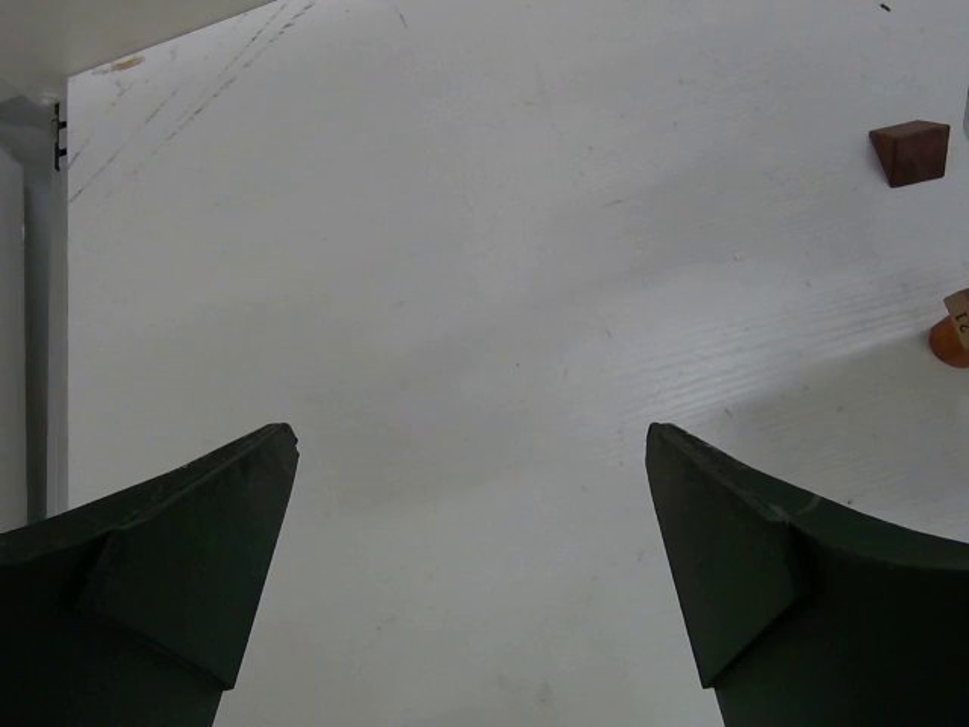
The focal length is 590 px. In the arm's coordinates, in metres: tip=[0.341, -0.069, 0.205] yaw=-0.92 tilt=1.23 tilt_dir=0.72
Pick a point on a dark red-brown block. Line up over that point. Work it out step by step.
Dark red-brown block: pixel (913, 147)
Where the gripper would land: (545, 514)
Error right in the picture ≈ 0.219 m
Error up in the picture ≈ 0.194 m
Picture right, in the arm's axes = (cos(yaw), sin(yaw)) = (cos(-0.92), sin(-0.92)) = (0.606, -0.796)
Picture up, in the arm's axes = (-sin(yaw), cos(yaw)) = (0.796, 0.606)
Move = error right · picture right + error up · picture up = 0.219 · (0.606, -0.796) + 0.194 · (0.796, 0.606) = (0.287, -0.057) m
New position = tip + move = (0.341, -0.069) + (0.287, -0.057) = (0.628, -0.126) m
Length of the move = √(0.287² + (-0.057)²) = 0.293 m
Already lined up (within 0.02 m)? 0.293 ≥ 0.02, so no
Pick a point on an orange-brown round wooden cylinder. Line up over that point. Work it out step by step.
Orange-brown round wooden cylinder: pixel (944, 340)
Where the gripper would land: (545, 514)
Error right in the picture ≈ 0.213 m
Error up in the picture ≈ 0.082 m
Picture right, in the arm's axes = (cos(yaw), sin(yaw)) = (cos(-0.92), sin(-0.92)) = (0.606, -0.796)
Picture up, in the arm's axes = (-sin(yaw), cos(yaw)) = (0.796, 0.606)
Move = error right · picture right + error up · picture up = 0.213 · (0.606, -0.796) + 0.082 · (0.796, 0.606) = (0.194, -0.120) m
New position = tip + move = (0.341, -0.069) + (0.194, -0.120) = (0.535, -0.189) m
Length of the move = √(0.194² + (-0.120)²) = 0.228 m
Already lined up (within 0.02 m)? 0.228 ≥ 0.02, so no
